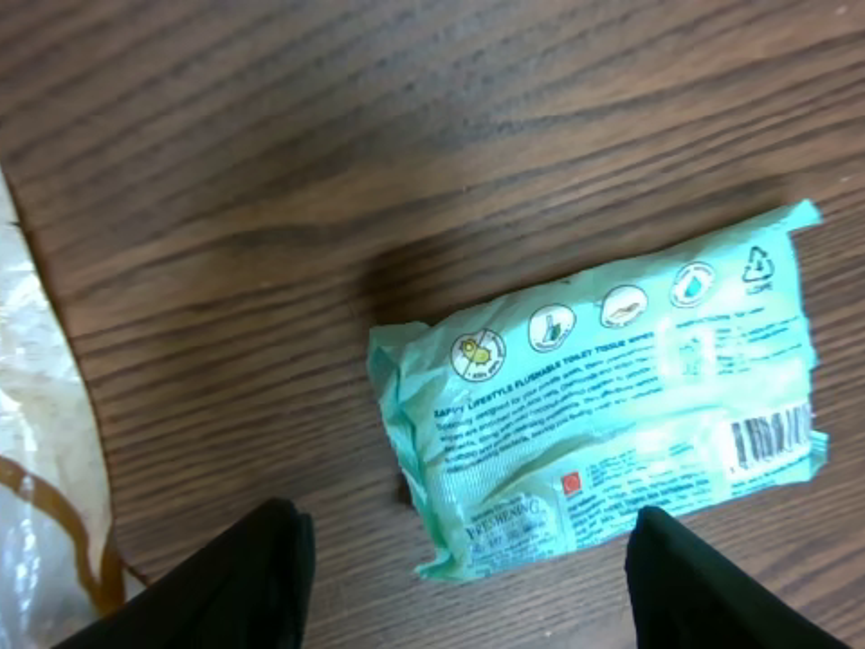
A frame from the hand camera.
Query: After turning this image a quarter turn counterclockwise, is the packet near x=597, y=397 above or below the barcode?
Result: below
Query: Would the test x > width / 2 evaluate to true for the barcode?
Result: yes
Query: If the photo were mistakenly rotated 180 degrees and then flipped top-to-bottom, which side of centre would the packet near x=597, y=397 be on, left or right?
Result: left
